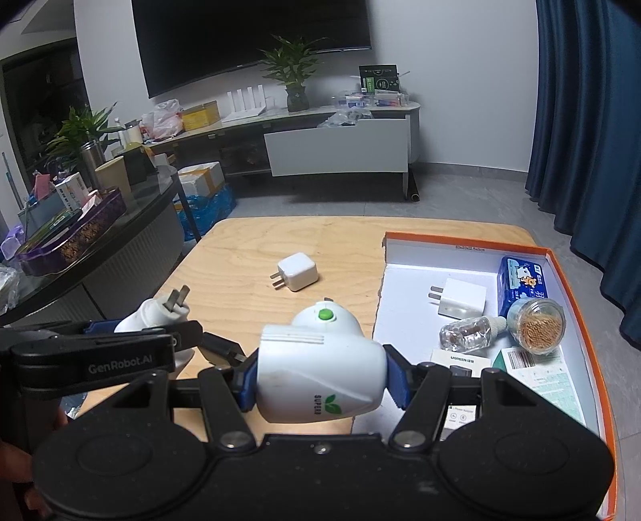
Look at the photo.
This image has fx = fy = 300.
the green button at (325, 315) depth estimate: 0.135 meters
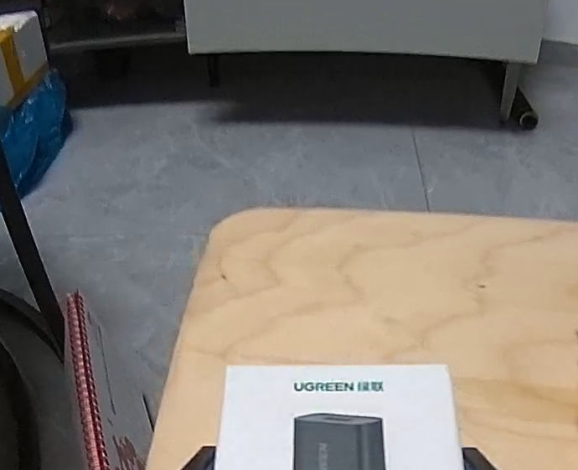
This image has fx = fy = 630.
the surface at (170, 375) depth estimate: 0.254 meters
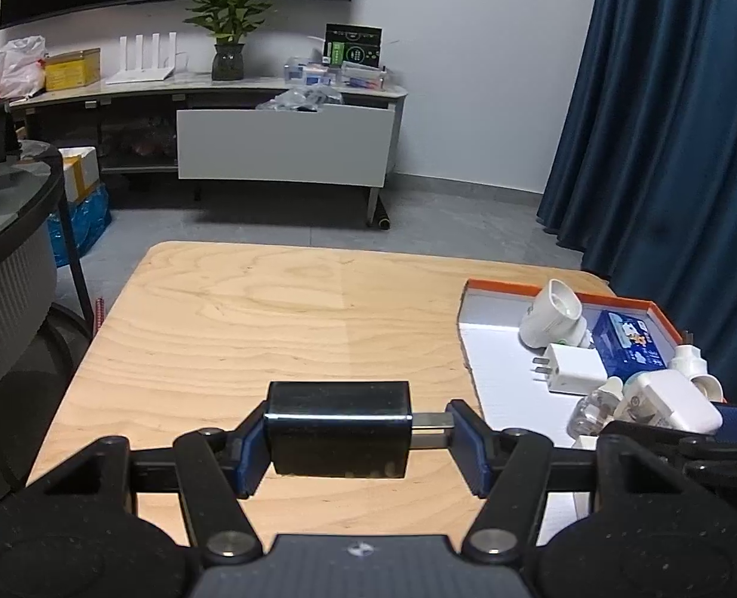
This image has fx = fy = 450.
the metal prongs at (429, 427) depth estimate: 0.128 meters
